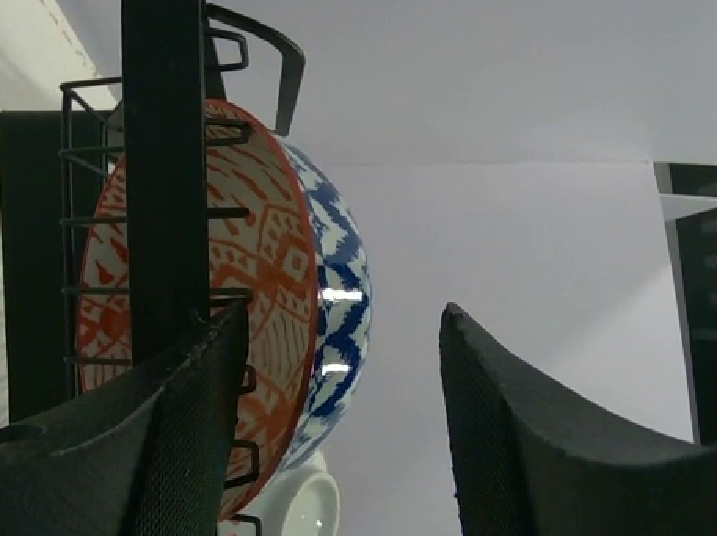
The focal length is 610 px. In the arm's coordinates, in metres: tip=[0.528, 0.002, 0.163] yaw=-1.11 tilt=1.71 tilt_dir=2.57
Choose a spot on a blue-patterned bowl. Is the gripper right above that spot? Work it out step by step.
Blue-patterned bowl: at (344, 275)
Going straight down, the gripper lands at: (335, 342)
Gap right in the picture ≈ -0.006 m
Gap up in the picture ≈ -0.015 m, ignoring height (the point only appears above the landing spot because of the viewpoint)
Picture right, in the arm's axes = (cos(yaw), sin(yaw)) = (cos(-1.11), sin(-1.11)) = (0.445, -0.896)
Picture up, in the arm's axes = (-sin(yaw), cos(yaw)) = (0.896, 0.445)
Move = gap right × picture right + gap up × picture up = -0.006 × (0.445, -0.896) + (-0.015) × (0.896, 0.445) = (-0.016, -0.001) m
Target = tip + move = (0.528, 0.002) + (-0.016, -0.001) = (0.512, 0.001) m
Distance to move = √((-0.016)² + (-0.001)²) = 0.016 m
Lined up (within 0.02 m)? 0.016 < 0.02, so yes
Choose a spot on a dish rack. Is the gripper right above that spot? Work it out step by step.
Dish rack: at (173, 68)
Going straight down, the gripper lands at: (335, 342)
Gap right in the picture ≈ -0.021 m
Gap up in the picture ≈ -0.063 m, ignoring height (the point only appears above the landing spot because of the viewpoint)
Picture right, in the arm's axes = (cos(yaw), sin(yaw)) = (cos(-1.11), sin(-1.11)) = (0.445, -0.896)
Picture up, in the arm's axes = (-sin(yaw), cos(yaw)) = (0.896, 0.445)
Move = gap right × picture right + gap up × picture up = -0.021 × (0.445, -0.896) + (-0.063) × (0.896, 0.445) = (-0.066, -0.009) m
Target = tip + move = (0.528, 0.002) + (-0.066, -0.009) = (0.462, -0.007) m
Distance to move = √((-0.066)² + (-0.009)²) = 0.067 m
Lined up (within 0.02 m)? 0.067 ≥ 0.02, so no
